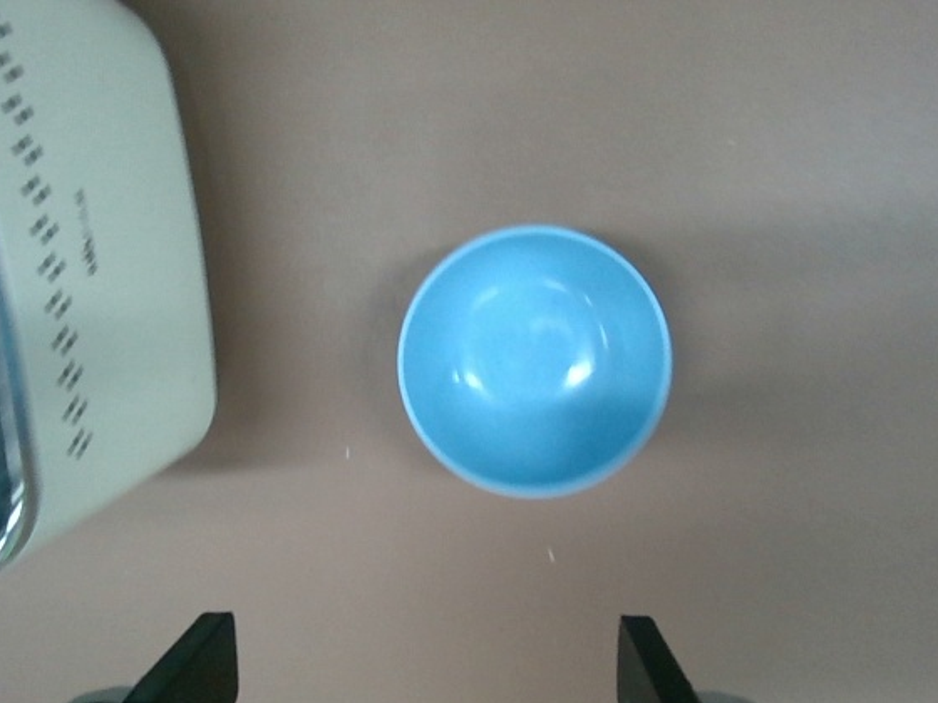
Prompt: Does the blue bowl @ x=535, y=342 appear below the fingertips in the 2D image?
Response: no

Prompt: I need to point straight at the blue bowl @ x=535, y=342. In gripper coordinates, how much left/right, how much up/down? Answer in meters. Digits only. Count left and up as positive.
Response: -0.046, 0.081

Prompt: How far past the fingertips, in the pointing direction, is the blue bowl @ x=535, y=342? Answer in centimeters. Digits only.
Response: 19.2

